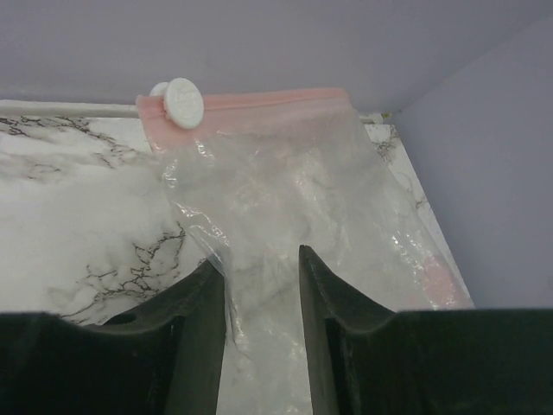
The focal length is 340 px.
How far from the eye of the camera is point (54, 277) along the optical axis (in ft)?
0.499

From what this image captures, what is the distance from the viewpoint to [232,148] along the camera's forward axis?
238mm

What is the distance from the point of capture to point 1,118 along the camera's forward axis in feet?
0.530

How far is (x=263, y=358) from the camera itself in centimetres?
20.1

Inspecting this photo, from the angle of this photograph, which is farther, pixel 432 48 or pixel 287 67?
pixel 432 48

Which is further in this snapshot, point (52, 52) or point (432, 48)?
point (432, 48)

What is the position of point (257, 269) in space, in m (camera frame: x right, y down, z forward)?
(-0.014, 0.039, 0.220)

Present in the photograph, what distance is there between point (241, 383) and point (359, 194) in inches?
7.83

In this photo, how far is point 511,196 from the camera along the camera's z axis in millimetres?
371

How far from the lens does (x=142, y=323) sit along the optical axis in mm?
69

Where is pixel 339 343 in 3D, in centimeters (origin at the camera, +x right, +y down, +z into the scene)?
(1.0, 2.2, 5.4)

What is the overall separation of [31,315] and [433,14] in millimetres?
300

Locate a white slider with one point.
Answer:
(182, 102)

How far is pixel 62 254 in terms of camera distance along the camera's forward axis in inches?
6.18

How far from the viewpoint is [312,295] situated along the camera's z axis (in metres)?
0.098

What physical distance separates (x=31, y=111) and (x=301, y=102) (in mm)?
191

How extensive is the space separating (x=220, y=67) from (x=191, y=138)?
0.051 m

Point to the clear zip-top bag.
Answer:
[294, 190]

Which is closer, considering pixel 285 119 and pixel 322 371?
pixel 322 371
